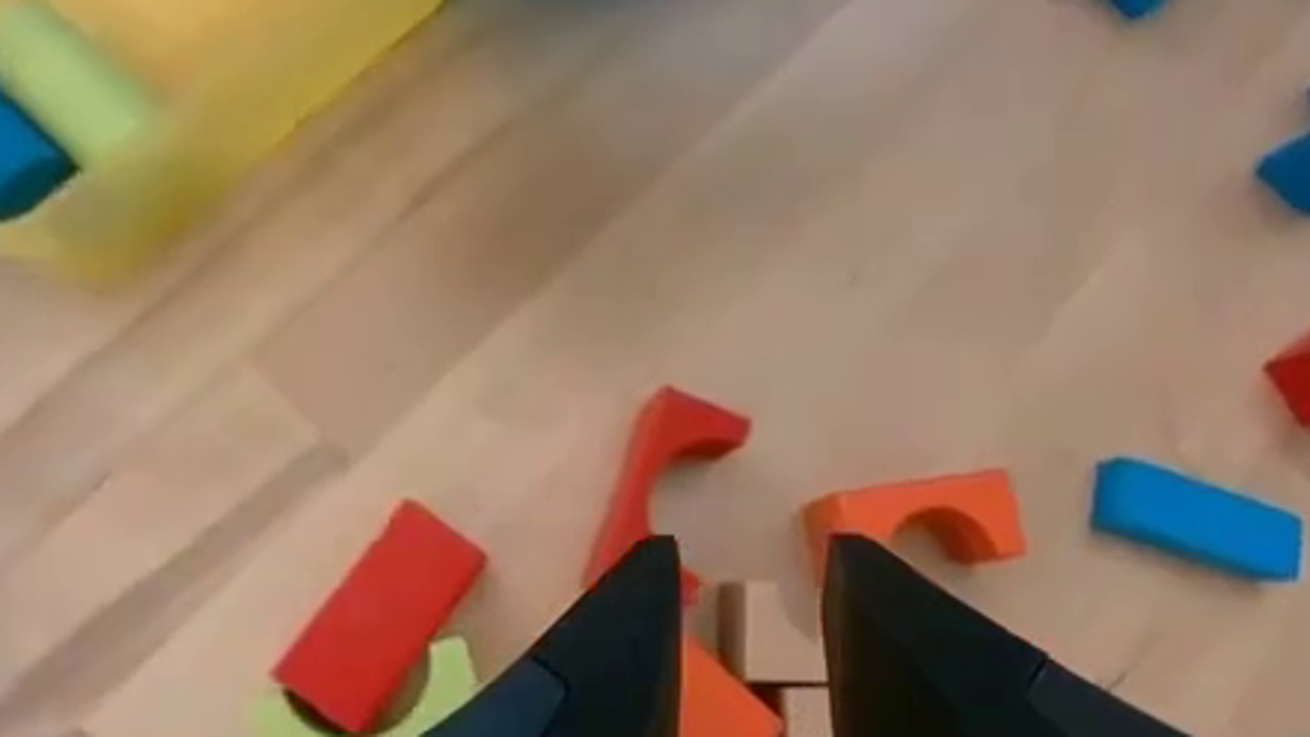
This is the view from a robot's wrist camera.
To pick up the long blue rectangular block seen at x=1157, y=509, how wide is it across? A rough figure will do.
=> 0.03 m
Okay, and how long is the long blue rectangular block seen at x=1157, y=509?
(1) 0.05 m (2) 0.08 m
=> 2
